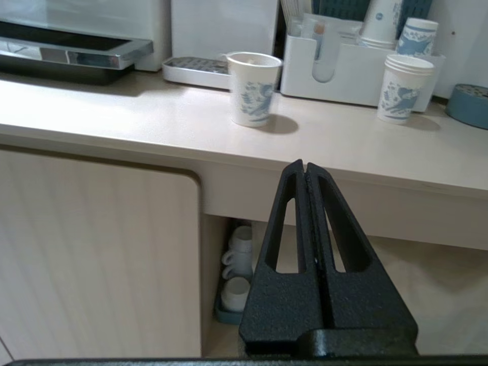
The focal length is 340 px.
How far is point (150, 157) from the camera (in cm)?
41.8
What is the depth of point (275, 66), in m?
0.437
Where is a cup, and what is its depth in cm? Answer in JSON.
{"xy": [254, 67], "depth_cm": 42.3}
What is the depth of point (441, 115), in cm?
63.8
